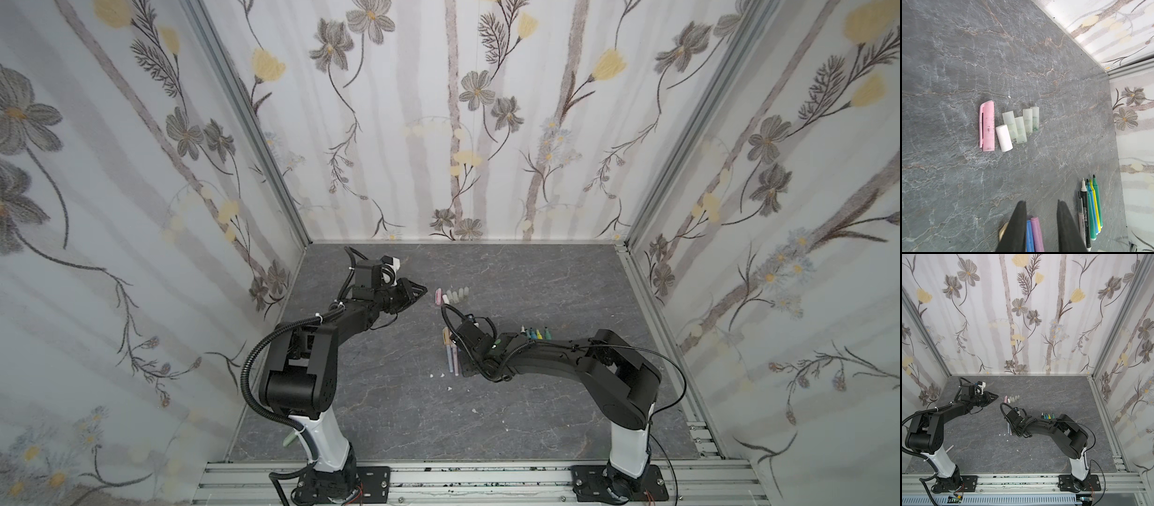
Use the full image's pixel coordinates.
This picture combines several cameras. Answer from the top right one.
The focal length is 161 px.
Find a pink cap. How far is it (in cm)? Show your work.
Pixel: (987, 126)
Opposite edges: (986, 102), (987, 151)
Apparent span = √((987 - 986)² + (151 - 102)²) = 49 px
Actual span ≈ 5.5 cm
Depth = focal length · actual span / apparent span = 161 · 5.5 / 49 = 18.1 cm
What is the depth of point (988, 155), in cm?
19.9
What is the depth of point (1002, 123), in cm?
22.2
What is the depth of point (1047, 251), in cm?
25.8
